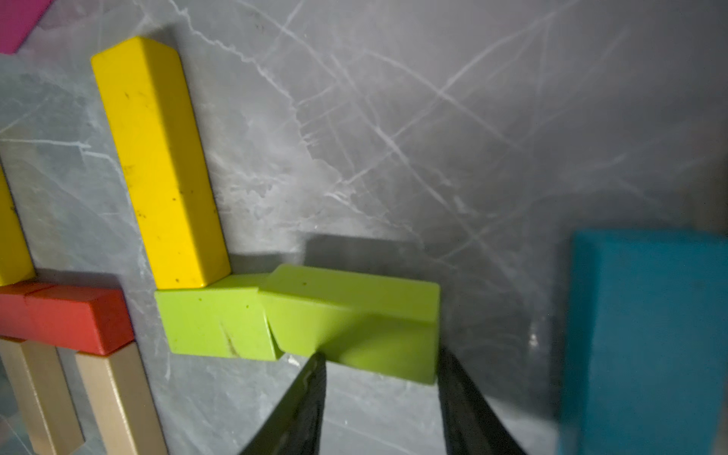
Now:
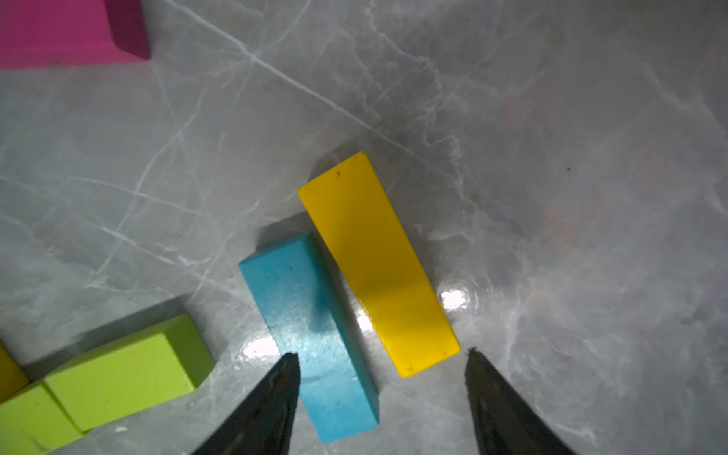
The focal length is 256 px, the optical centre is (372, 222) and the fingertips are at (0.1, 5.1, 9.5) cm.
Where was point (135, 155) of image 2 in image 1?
[467, 34]
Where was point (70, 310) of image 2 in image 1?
[298, 214]
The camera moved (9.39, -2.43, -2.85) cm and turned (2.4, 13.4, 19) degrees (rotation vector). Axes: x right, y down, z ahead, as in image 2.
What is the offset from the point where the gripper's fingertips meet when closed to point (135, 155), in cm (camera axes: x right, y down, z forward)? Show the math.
In image 1: (467, 34)
Lens distortion: small
Without the rotation = (467, 34) rotated by (-2.4, -13.4, -19) degrees = (343, 45)
Parallax in x = 343 - 135 = 208 px
Pixels from centre = 343 - 372 = -29 px
Depth = (focal length × move right - pixels from centre × move ahead) / parallax = (256 × 9.39 - (-29) × (-2.85)) / 208 = (2403.84 - 82.65) / 208 = 2321.19 / 208 = 11.2 cm
Right of the camera ≈ -10.5 cm
Down from the camera ≈ -2.7 cm
Offset = (right, down, depth) - fingertips = (-10.5, -2.7, 11.2) - (0.1, 5.1, 9.5) = (-10.6, -7.8, 1.7) cm
Between the fingers? no
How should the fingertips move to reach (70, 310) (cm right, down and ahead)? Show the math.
In image 1: (298, 214)
Lens distortion: small
Without the rotation = (298, 214) rotated by (-2.4, -13.4, -19) degrees = (232, 262)
Parallax in x = 232 - 70 = 162 px
Pixels from centre = 232 - 372 = -140 px
Depth = (focal length × move right - pixels from centre × move ahead) / parallax = (256 × 9.39 - (-140) × (-2.85)) / 162 = (2403.84 - 399) / 162 = 2004.84 / 162 = 12.4 cm
Right of the camera ≈ -14.7 cm
Down from the camera ≈ 3.9 cm
Offset = (right, down, depth) - fingertips = (-14.7, 3.9, 12.4) - (0.1, 5.1, 9.5) = (-14.8, -1.2, 2.9) cm
Between the fingers? no
